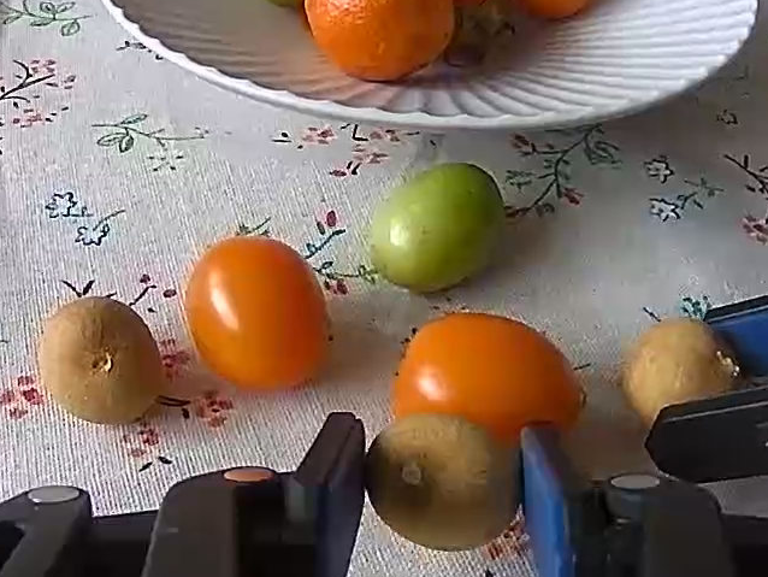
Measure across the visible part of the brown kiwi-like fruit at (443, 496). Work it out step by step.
True size: about 2.4 cm
Edges: (443, 414), (443, 551)
Size in the image = 551 - 414 = 137 px
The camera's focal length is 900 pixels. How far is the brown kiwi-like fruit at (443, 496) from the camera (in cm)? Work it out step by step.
Depth = focal length * true size / size in the image = 900 * 2.4 / 137 = 15.8 cm
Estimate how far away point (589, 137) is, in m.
0.263
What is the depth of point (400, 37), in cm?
22.7
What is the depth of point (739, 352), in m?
0.185
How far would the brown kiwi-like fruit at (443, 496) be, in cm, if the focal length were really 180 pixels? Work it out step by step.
Depth = focal length * true size / size in the image = 180 * 2.4 / 137 = 3.2 cm
